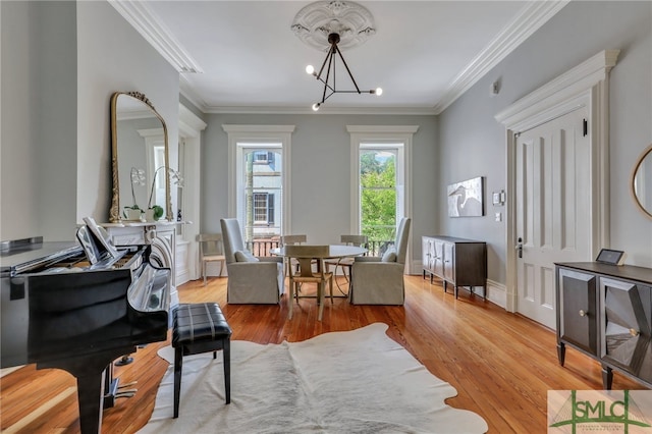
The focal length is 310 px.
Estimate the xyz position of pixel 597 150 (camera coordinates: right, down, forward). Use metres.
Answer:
(2.14, -0.53, 2.43)

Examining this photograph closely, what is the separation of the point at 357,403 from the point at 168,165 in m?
3.31

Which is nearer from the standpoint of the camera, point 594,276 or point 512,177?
point 594,276

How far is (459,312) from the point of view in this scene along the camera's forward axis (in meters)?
3.61

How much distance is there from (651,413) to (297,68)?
453cm

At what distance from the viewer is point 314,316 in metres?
3.46

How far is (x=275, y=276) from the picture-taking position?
3842mm

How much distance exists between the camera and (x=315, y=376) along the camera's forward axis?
7.07 feet

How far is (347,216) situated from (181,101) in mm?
3314

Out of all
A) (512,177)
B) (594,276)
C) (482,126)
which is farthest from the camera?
(482,126)

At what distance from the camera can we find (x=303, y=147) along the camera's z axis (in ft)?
18.6

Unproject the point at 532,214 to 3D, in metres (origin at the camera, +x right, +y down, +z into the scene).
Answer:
(2.19, -0.03, 3.26)

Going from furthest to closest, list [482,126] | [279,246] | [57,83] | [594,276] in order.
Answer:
1. [279,246]
2. [482,126]
3. [57,83]
4. [594,276]

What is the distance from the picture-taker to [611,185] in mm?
2346

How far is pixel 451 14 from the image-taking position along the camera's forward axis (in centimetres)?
305

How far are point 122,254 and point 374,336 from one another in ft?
7.10

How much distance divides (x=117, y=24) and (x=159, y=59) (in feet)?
2.46

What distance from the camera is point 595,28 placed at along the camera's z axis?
2.47 metres

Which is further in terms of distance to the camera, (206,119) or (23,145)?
(206,119)

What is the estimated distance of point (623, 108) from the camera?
2.24m

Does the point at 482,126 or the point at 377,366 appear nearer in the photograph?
the point at 377,366

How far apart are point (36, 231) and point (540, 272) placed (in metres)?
4.52

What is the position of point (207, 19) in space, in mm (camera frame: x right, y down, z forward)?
(-1202, -1997, 3117)
